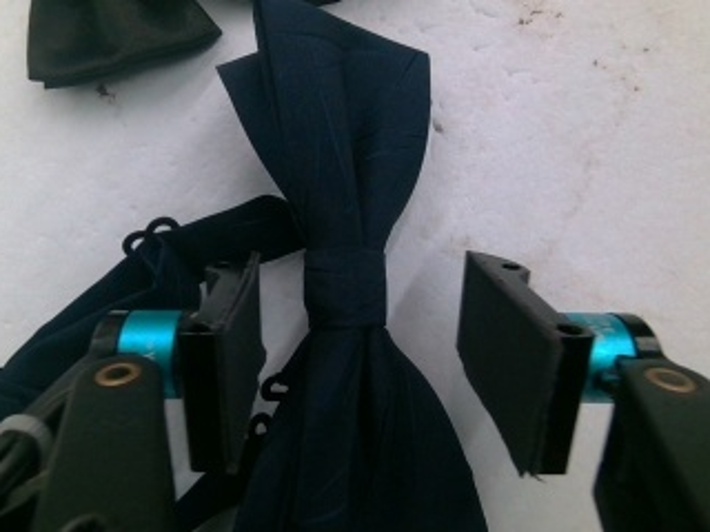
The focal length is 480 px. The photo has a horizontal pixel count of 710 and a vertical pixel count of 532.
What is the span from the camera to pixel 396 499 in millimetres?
97

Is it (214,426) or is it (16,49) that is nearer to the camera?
(214,426)

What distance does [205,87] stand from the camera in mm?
125

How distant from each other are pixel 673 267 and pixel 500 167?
4.8 cm

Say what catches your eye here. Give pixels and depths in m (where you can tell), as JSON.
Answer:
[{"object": "navy bow tie", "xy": [342, 222]}, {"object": "white table", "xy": [622, 142], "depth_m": 0.129}]

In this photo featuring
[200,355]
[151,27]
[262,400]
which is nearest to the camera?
[200,355]

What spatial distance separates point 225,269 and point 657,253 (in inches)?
4.15

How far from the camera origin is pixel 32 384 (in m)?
0.082

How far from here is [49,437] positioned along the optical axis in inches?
2.33

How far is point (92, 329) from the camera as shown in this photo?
0.083 meters

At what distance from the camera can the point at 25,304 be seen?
113mm

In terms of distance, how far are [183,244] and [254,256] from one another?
0.049 ft

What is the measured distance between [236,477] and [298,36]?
88 millimetres

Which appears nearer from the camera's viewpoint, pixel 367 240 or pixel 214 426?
pixel 214 426

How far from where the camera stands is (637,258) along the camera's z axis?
124 mm

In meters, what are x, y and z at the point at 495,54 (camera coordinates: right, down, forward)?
(0.037, -0.057, 0.131)

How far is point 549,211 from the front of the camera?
0.410ft

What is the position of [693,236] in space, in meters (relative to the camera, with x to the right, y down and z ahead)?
(0.084, -0.007, 0.126)
